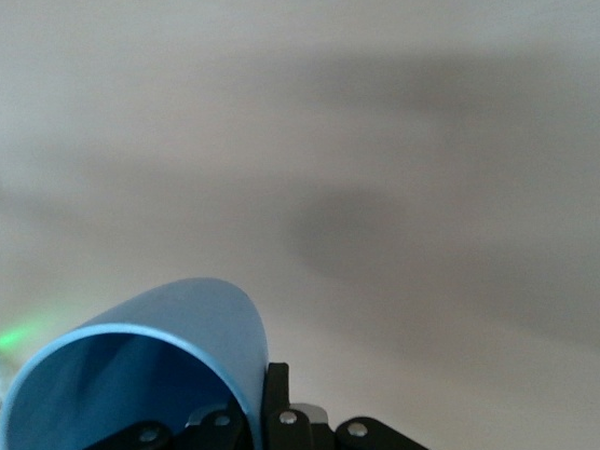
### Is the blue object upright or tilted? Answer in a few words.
Tilted onto its side

### I want the one farther from the camera, the spot at (486, 258) or the spot at (30, 201).
the spot at (30, 201)

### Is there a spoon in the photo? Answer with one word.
No

### how far is it the spot at (486, 258) to the cup at (139, 372)
Answer in cm.
23.8 cm

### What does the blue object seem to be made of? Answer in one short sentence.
It seems to be made of plastic.

### Depth reading at the cup at (139, 372)? Answer in cm.
18.5 cm

